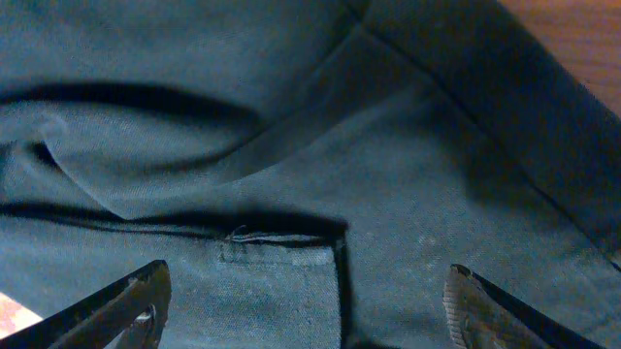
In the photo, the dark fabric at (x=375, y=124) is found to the right of the gripper.
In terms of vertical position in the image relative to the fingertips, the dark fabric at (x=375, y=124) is further up.
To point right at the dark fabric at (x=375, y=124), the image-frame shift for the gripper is up.
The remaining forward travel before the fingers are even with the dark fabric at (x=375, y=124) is 5 centimeters.
